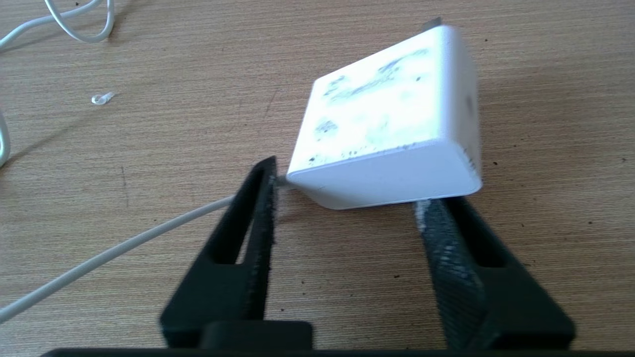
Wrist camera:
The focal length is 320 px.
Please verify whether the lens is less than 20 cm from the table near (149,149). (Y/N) Y
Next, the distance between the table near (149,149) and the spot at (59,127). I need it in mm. around 52 mm
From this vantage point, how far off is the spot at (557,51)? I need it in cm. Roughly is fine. around 14 cm
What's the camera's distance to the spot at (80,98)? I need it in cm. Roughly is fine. around 16 cm
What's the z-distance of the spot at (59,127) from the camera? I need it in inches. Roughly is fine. around 6 in
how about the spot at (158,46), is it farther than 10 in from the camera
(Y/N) N
